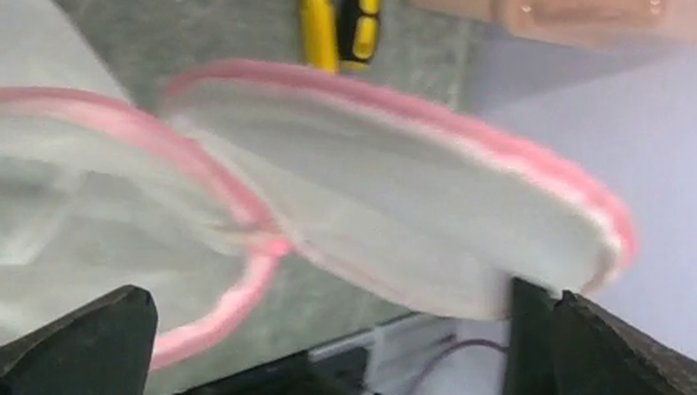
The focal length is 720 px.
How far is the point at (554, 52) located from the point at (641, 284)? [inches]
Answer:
~9.8 inches
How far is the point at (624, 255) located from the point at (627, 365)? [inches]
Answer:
~4.3 inches
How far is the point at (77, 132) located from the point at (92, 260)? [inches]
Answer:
~4.0 inches
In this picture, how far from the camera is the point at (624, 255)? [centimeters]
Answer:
It's roughly 20.3 centimeters from the lens.
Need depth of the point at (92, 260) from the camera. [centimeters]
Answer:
It's about 33.6 centimeters away.
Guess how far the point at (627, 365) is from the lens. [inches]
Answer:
Somewhere near 4.0 inches.
